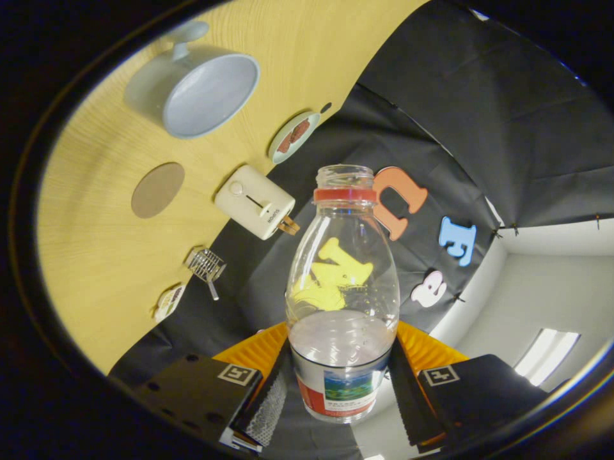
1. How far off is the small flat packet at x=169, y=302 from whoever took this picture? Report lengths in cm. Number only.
50.5
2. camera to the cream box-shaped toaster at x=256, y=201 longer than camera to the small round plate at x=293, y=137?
nope
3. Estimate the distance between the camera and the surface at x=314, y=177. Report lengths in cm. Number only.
78.2
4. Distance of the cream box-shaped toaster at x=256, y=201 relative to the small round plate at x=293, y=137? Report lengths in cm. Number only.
25.6
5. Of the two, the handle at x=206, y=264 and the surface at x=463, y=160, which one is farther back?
surface at x=463, y=160
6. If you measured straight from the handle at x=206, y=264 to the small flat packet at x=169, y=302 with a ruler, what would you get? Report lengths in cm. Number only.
21.0
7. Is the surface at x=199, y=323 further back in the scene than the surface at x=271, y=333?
yep
